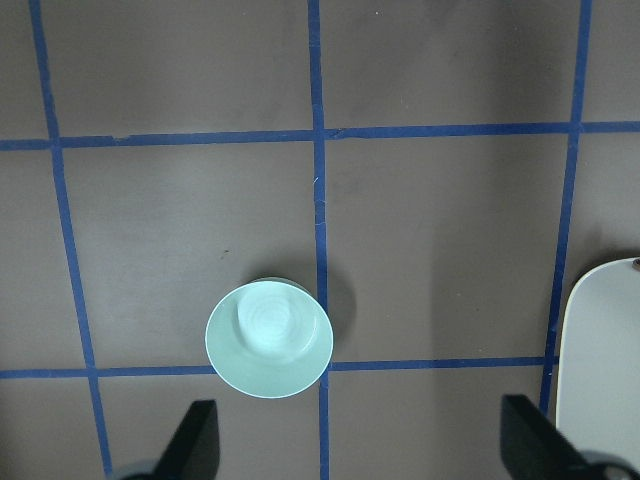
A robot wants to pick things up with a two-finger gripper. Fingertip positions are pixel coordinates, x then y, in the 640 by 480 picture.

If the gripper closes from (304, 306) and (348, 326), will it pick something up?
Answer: No

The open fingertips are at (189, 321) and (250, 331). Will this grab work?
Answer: Yes

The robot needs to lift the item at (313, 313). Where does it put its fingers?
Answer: [[201, 313], [237, 320]]

